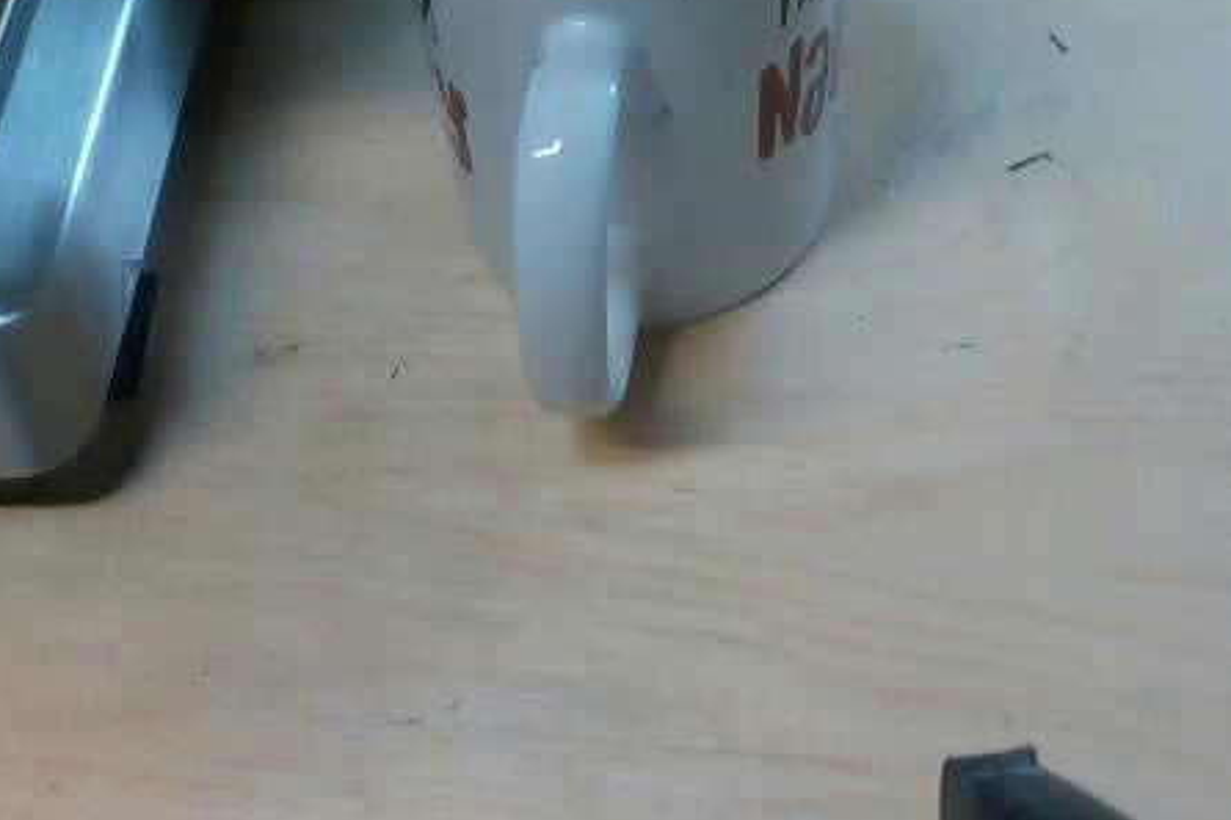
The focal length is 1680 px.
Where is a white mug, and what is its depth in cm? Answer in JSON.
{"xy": [636, 70], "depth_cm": 28.9}
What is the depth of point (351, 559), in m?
0.336
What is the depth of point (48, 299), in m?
0.323
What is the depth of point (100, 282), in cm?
34.0
